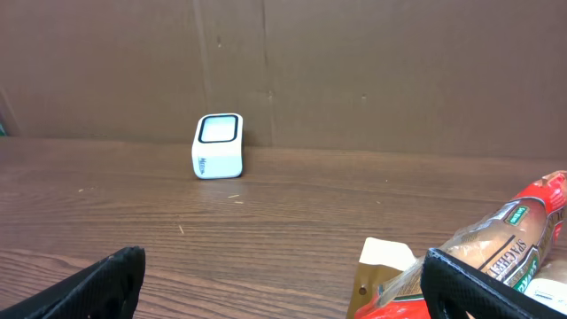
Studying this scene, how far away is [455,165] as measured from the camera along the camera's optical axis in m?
0.55

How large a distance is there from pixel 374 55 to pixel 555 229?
0.39 meters

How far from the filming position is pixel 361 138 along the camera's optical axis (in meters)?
0.62

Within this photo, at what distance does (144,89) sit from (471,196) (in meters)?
0.71

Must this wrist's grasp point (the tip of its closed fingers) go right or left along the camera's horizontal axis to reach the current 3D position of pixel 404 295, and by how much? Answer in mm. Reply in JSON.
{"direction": "right", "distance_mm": 91}

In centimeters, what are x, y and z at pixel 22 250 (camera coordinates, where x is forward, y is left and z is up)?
(38.2, 34.7, -12.4)

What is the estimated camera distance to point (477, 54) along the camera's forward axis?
20.17 inches

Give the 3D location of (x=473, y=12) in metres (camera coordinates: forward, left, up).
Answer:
(0.488, -0.331, 0.250)

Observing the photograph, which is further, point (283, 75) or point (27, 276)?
point (283, 75)

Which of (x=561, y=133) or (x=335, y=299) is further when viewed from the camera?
(x=561, y=133)

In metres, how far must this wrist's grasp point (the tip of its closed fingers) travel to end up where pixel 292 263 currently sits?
0.26

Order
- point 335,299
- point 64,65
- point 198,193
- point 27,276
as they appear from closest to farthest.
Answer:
point 335,299 → point 27,276 → point 198,193 → point 64,65

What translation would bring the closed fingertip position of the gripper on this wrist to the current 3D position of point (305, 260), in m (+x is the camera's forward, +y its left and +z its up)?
(0.251, -0.030, -0.088)

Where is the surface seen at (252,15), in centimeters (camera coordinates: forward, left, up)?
(56.3, 5.5, 28.1)

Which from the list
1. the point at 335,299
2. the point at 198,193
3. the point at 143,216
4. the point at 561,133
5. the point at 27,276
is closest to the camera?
the point at 335,299

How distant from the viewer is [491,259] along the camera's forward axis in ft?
0.75

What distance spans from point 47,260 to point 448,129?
697 mm

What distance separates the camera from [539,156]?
22.05 inches

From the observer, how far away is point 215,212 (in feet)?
1.45

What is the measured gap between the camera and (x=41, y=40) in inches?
27.27

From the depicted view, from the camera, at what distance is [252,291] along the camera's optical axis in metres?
0.31

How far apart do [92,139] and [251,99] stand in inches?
18.48

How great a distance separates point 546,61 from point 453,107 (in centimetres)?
15.5

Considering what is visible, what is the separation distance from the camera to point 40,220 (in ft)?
1.46

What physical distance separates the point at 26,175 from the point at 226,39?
1.638 ft

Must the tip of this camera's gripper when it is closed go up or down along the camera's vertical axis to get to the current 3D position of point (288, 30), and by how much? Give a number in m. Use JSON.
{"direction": "up", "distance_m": 0.285}

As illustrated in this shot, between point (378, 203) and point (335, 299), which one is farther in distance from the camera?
point (378, 203)
